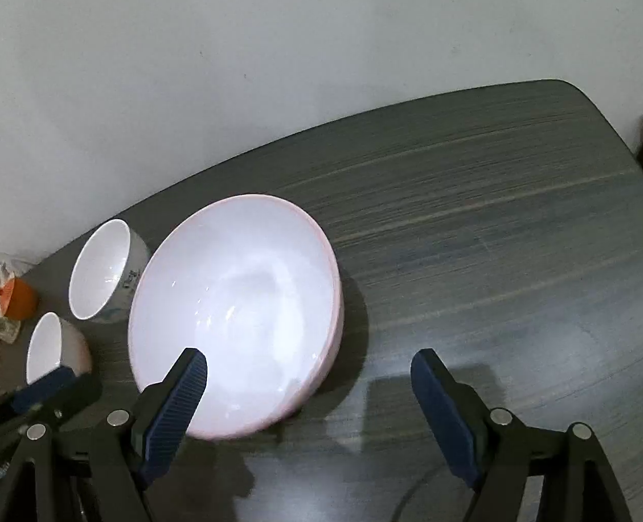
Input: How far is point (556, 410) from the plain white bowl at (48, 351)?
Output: 518 mm
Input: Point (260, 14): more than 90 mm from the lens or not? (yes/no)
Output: Yes
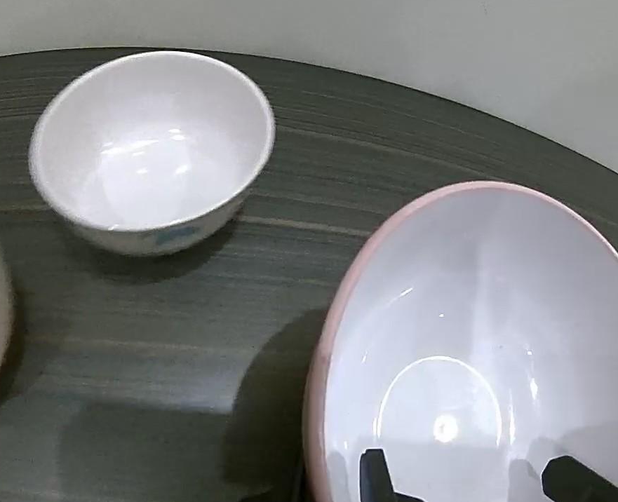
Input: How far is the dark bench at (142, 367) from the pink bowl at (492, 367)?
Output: 157 mm
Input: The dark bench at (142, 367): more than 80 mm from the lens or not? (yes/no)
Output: Yes
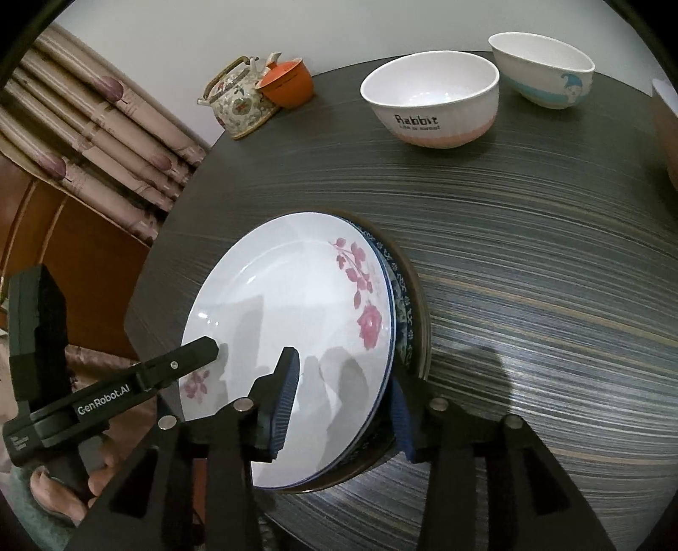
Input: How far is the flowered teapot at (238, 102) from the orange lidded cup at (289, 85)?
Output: 99 mm
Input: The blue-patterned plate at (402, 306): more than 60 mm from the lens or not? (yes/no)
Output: Yes
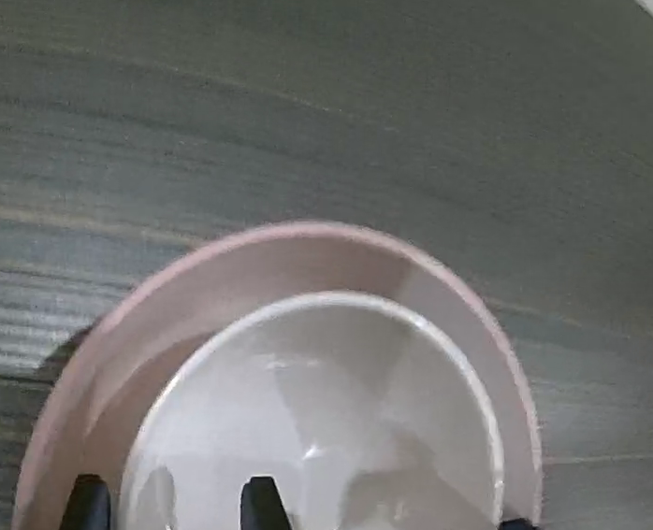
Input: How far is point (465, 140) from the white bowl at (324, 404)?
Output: 184 mm
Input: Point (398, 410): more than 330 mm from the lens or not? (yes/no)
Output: No
